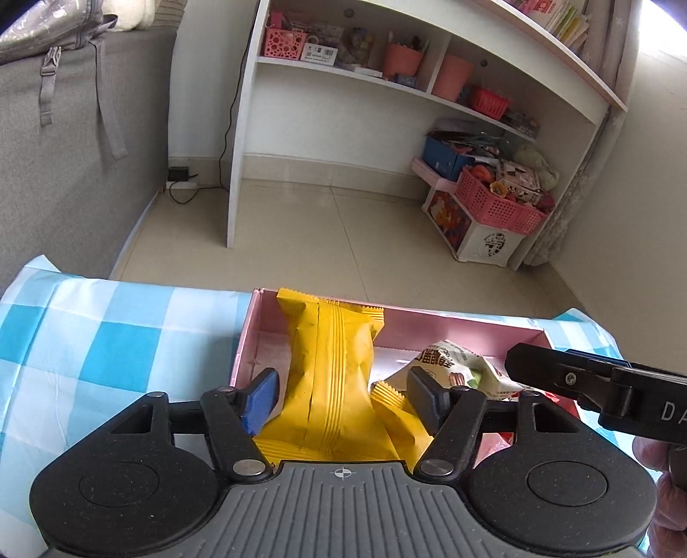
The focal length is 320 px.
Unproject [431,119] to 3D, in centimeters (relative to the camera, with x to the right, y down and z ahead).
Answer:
(31.6, -64.3, 100.6)

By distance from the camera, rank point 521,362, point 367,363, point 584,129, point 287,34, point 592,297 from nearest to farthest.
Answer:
point 521,362
point 367,363
point 287,34
point 584,129
point 592,297

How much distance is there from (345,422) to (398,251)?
864 millimetres

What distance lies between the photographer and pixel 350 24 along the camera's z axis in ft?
2.249

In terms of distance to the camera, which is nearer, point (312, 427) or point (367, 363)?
point (312, 427)

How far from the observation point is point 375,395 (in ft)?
0.573

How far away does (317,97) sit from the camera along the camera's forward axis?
0.889 m

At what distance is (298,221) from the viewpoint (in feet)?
3.068

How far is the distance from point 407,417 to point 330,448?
1.94 inches

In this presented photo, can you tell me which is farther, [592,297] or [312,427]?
[592,297]

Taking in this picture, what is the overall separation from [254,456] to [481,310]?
0.908 meters

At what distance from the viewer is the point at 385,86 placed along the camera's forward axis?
35.23 inches

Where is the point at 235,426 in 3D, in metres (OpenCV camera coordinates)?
(-0.029, 0.035, 0.078)

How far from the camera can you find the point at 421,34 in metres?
0.702

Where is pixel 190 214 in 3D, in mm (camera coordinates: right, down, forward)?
(-438, -237, 822)

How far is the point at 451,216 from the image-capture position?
40.97 inches

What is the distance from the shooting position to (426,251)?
100.3 centimetres

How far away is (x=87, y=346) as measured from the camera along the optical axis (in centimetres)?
17.8

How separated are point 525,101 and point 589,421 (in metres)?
1.160

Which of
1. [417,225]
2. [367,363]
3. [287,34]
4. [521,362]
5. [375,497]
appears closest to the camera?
[375,497]

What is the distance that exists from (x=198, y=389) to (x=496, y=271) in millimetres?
1067

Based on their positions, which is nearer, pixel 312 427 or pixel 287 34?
pixel 312 427

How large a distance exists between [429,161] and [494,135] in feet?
0.963
